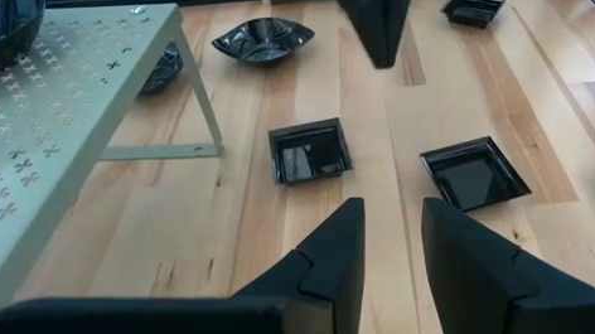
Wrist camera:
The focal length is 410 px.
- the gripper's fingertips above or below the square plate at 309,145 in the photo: below
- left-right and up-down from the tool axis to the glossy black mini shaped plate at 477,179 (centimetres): 8.1 right, then 7.5 down
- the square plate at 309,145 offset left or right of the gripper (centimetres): 5.3 left
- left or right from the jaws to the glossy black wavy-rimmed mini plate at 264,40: left
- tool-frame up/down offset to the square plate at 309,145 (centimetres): 6.2 down
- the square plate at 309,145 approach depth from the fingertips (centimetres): 23.3
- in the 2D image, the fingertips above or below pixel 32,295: above
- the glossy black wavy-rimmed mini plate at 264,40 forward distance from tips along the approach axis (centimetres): 36.7
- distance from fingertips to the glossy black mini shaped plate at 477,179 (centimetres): 22.1
